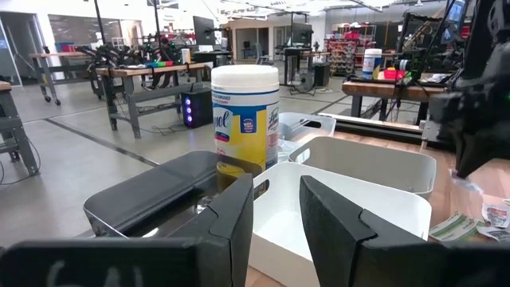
Does the TCP fall short of the green strip seen at (457, 222) after 0.49 metres along its heading? Reply YES or NO. NO
left/right + up/down from the gripper axis to the green strip seen at (457, 222)
[m] right: 0.279 metres, down: 0.174 metres
